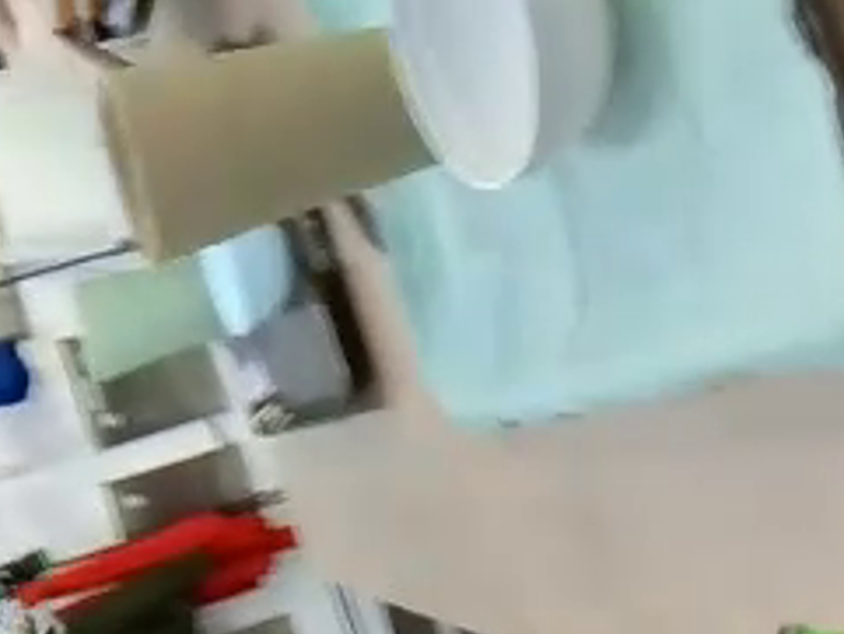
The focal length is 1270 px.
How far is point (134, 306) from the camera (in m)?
1.037
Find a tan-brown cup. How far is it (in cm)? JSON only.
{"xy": [229, 141], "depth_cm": 51.5}
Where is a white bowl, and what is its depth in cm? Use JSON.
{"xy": [471, 82], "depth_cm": 48.2}
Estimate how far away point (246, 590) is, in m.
4.618
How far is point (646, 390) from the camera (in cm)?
46.6
